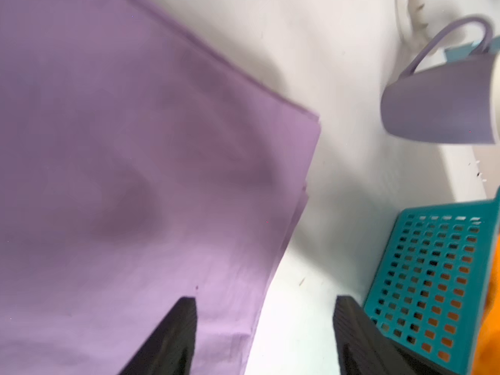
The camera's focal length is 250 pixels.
How far should you strafe to line up with the lilac pants @ x=65, y=137? Give it in centimeters. Round it. Looks like 9 cm left.
Distance from the jaw tips to the lilac pants @ x=65, y=137 along the approach axis? Give it in centimeters. Round it. Estimated 5 cm.
As the gripper's camera sees it, which way, up or down, to aim at the lilac pants @ x=65, y=137? Up in the wrist-cam view.
